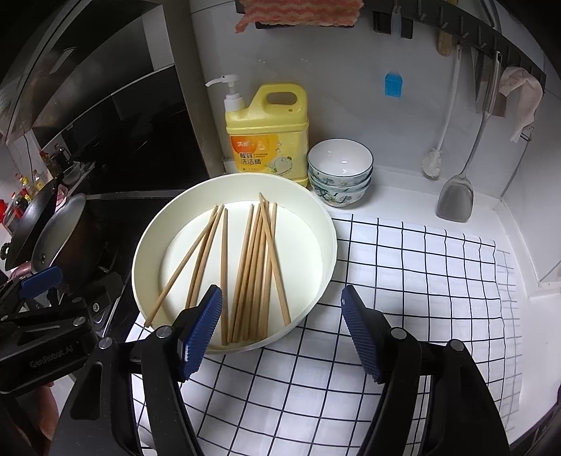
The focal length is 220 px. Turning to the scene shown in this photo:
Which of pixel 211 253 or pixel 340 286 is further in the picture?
pixel 211 253

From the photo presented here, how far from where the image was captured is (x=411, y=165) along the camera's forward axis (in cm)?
38.8

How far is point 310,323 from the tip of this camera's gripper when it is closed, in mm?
168

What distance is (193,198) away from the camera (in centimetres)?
35.8

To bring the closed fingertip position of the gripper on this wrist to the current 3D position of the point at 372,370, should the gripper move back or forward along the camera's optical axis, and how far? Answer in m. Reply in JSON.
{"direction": "back", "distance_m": 0.063}

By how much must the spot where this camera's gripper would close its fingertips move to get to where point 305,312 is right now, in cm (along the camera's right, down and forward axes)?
(2.2, 3.7, 7.9)

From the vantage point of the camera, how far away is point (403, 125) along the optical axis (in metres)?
0.327

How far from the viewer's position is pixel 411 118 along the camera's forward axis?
309mm

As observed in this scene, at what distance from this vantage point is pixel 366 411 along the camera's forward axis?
190 millimetres

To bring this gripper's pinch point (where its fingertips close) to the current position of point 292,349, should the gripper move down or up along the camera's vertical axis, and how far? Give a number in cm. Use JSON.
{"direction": "down", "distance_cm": 10.6}

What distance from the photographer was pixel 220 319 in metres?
0.263

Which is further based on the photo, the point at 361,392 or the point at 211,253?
the point at 211,253

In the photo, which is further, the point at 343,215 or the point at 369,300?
the point at 343,215

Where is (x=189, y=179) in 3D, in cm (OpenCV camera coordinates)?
(-20.5, -13.4, 43.7)

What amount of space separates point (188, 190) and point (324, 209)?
23.2cm

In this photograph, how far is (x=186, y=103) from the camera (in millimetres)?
295

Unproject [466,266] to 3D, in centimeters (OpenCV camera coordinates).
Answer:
(34.4, 5.1, 29.0)

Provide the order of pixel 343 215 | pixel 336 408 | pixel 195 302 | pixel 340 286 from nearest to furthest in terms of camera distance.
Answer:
pixel 336 408
pixel 195 302
pixel 340 286
pixel 343 215

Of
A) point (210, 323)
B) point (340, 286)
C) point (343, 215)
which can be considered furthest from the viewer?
point (343, 215)

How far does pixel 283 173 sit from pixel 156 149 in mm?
282

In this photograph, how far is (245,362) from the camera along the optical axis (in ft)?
0.806

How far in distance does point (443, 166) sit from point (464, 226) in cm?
14.2

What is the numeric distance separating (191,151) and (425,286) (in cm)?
49.1

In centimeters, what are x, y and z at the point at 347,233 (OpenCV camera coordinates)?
(11.2, -1.0, 35.6)

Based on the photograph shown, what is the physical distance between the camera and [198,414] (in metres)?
0.197

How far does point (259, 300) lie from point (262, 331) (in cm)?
4.2

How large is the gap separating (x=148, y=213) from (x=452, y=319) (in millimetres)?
655
